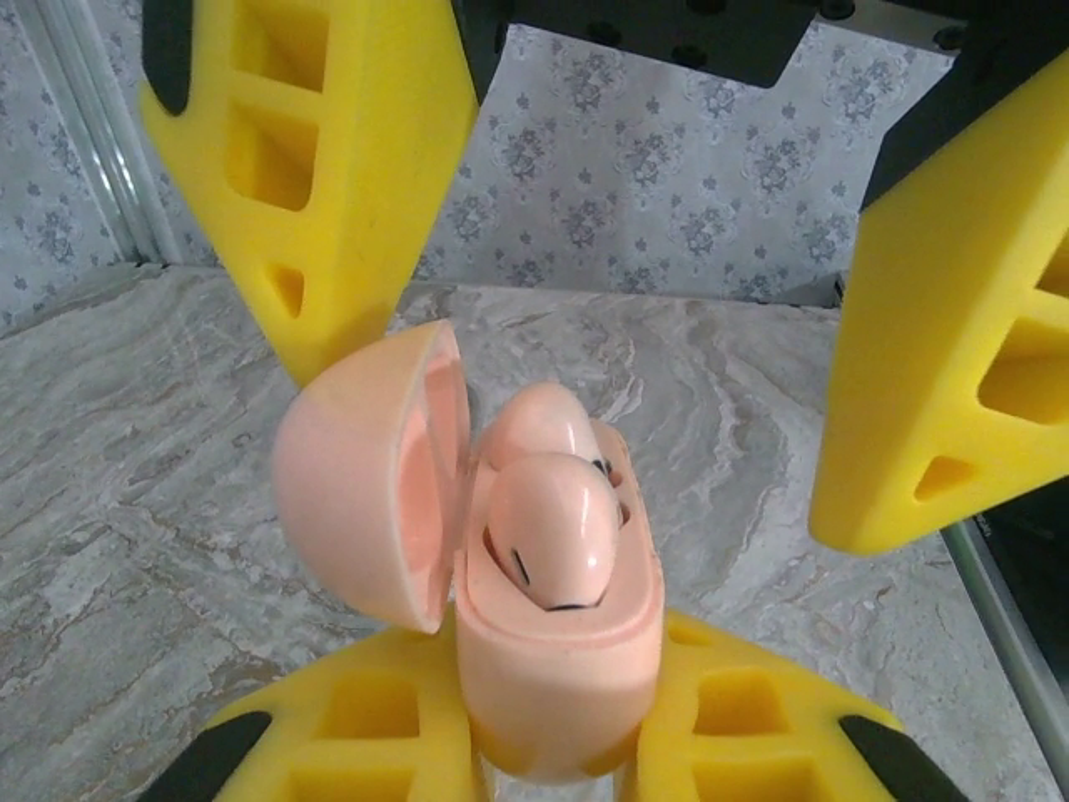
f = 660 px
The pink earbud at pixel (x=555, y=508) is roughly 0.5 inches across.
In the real scene, the pink plastic charging case at pixel (x=385, y=492) and the pink earbud at pixel (x=555, y=508) are separated by 0.6 inches, point to point.
